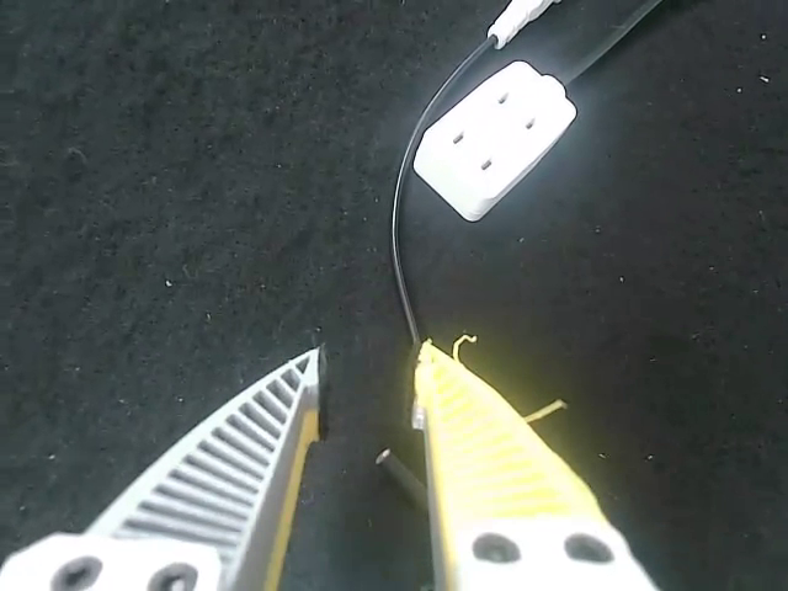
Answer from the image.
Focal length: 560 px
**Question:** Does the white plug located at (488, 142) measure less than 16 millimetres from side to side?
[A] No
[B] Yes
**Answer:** [A] No

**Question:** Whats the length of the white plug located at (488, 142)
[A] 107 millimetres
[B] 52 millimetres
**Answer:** [B] 52 millimetres

